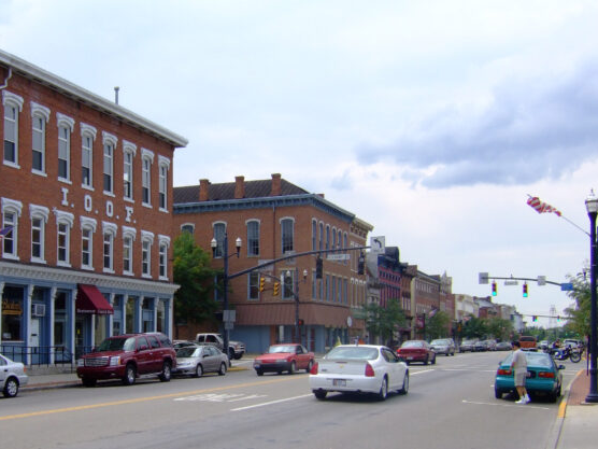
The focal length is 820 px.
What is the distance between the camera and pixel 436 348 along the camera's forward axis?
68.1m

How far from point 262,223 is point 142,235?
2589 centimetres

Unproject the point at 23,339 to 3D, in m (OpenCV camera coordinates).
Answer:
(-11.71, 4.89, 34.62)

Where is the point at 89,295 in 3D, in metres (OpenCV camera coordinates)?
(-9.88, 3.35, 38.53)

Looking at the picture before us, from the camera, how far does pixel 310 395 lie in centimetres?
2187

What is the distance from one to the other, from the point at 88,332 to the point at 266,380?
13514mm

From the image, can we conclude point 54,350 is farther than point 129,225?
No

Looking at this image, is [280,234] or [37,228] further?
[280,234]

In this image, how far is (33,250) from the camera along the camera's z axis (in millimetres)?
35812

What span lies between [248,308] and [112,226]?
2882 cm

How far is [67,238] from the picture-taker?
3794 centimetres

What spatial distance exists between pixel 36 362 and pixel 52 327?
180 cm

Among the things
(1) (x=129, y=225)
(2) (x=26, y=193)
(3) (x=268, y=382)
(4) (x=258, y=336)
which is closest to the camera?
(3) (x=268, y=382)

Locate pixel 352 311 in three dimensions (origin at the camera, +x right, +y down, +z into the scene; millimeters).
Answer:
(5098, 8344, 78125)

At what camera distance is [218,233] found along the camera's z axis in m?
70.8

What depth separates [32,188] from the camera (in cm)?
3544

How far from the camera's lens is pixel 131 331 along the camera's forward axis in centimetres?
4344

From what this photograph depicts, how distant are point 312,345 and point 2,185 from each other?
134 ft

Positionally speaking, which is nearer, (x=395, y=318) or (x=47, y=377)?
(x=47, y=377)

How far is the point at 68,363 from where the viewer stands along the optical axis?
37156 millimetres

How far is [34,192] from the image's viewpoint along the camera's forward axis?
117 feet

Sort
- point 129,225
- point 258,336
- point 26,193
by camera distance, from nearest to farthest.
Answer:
point 26,193 → point 129,225 → point 258,336

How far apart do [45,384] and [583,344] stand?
137ft
